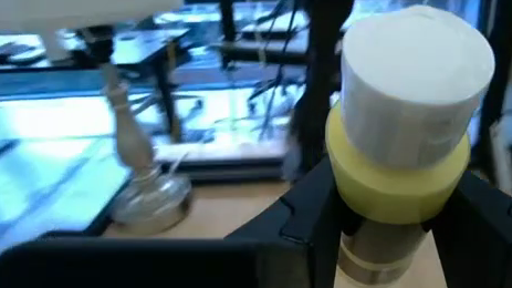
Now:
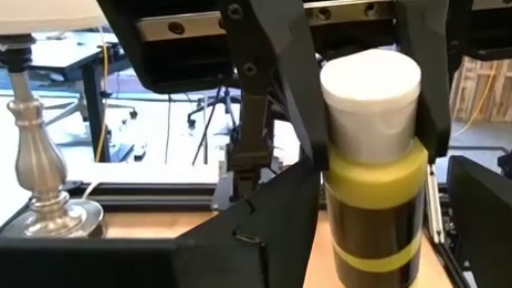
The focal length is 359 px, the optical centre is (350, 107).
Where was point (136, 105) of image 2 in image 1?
[201, 95]
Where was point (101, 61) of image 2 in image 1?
[166, 56]
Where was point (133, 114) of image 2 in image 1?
[199, 103]
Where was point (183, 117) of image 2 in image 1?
[242, 102]
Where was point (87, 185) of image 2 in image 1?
[172, 163]
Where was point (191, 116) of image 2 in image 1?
[251, 101]
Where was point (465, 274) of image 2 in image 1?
out of view
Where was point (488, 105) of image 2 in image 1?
out of view
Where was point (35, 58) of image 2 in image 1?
[113, 57]
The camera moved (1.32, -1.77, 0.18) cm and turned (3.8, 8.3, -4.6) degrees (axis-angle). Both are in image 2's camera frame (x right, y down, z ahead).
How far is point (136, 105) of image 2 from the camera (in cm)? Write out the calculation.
In image 1: (201, 95)
Lens distortion: small
With the camera's turn undone = (201, 95) rotated by (-3.8, -8.3, 4.6) degrees = (137, 104)
Disparity in x = 137 - 136 = 1 px, too small to triangulate
Depth: about 312.3 cm
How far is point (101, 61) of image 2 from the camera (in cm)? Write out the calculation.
In image 1: (166, 56)
Lens distortion: small
With the camera's turn undone = (166, 56) rotated by (-3.8, -8.3, 4.6) degrees = (101, 59)
Disparity in y = 59 - 61 = -2 px, too small to triangulate
Depth: about 198.5 cm
